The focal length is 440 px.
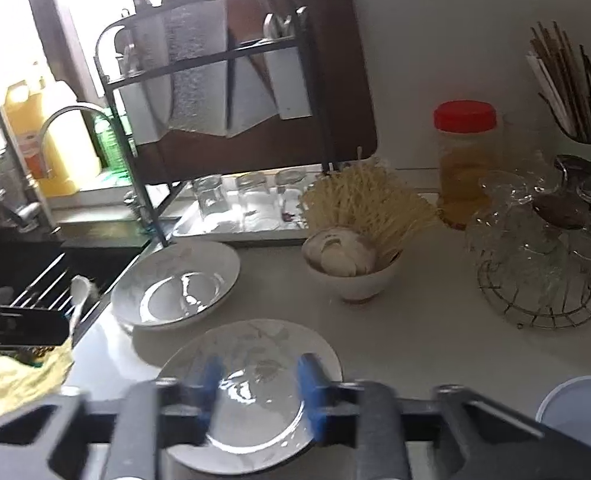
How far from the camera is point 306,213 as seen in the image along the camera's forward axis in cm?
54.1

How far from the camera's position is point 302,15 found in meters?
0.491

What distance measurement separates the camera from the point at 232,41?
51.0cm

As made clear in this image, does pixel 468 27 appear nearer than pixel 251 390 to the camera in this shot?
No

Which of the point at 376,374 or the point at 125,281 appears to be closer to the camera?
the point at 376,374

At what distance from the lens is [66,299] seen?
81.0 centimetres

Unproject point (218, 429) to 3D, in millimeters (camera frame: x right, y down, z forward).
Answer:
(-72, 181, 389)

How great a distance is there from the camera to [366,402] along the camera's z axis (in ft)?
0.283

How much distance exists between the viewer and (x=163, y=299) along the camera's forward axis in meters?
0.597

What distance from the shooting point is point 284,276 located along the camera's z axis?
0.593m

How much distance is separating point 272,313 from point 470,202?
32.0cm

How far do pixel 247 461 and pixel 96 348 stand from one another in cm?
29.0

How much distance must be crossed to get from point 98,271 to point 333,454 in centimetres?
62.9

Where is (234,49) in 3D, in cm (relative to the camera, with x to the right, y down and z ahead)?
(-7.1, -23.8, 50.7)

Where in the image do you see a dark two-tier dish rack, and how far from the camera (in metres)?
(231, 54), 0.509 metres

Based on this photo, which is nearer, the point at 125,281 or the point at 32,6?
the point at 125,281

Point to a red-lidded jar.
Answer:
(467,159)

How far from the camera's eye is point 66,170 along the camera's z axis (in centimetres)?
89.7

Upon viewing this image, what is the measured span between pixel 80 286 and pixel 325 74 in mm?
567
